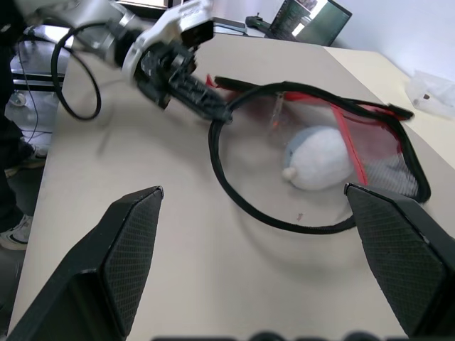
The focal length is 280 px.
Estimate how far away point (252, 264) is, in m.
0.259
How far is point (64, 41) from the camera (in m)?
0.304
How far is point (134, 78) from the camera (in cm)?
29.8
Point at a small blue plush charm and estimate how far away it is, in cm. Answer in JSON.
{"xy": [318, 163], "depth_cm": 30.9}
